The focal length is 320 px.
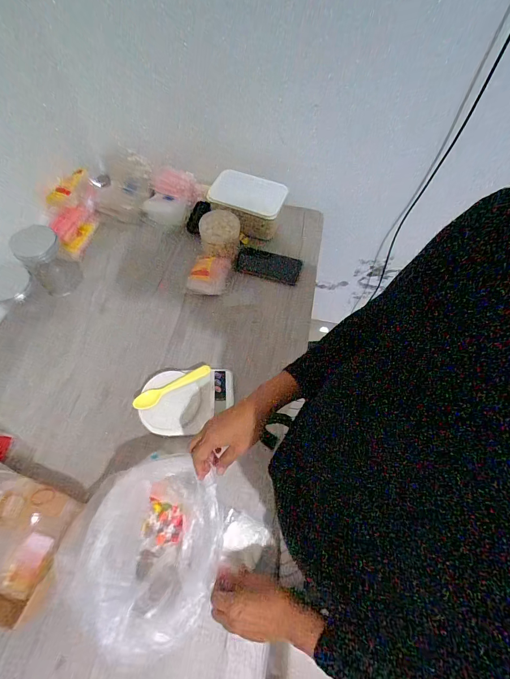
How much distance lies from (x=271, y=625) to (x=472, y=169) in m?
1.077

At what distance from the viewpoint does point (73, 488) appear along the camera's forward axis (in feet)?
1.783

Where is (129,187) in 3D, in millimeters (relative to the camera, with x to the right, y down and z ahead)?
(-314, -380, 795)

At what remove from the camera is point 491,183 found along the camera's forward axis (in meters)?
0.884

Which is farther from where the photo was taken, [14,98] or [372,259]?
[372,259]

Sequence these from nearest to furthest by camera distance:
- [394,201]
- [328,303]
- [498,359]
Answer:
[498,359], [394,201], [328,303]

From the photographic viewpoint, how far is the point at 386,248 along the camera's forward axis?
1.078 metres

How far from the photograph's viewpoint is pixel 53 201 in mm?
742

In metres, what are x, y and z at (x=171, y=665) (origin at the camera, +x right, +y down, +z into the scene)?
(-0.121, 0.473, 0.461)

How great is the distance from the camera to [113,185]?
0.798m

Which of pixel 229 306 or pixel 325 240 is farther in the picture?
pixel 325 240

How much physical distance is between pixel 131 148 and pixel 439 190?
80.8 centimetres

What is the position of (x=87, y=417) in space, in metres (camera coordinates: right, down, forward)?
(-0.332, 0.154, 0.628)

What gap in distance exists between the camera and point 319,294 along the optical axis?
1.233 meters

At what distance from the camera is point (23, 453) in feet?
1.867

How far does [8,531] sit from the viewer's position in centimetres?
50.4

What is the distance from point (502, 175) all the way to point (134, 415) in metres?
1.123

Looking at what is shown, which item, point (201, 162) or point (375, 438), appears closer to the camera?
point (375, 438)

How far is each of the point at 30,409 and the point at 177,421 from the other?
0.968 ft

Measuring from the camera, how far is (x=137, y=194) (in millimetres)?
796

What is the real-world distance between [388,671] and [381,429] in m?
0.234

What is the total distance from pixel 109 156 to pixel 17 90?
187 mm

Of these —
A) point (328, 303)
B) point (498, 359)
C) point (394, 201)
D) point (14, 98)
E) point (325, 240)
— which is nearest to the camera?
point (498, 359)
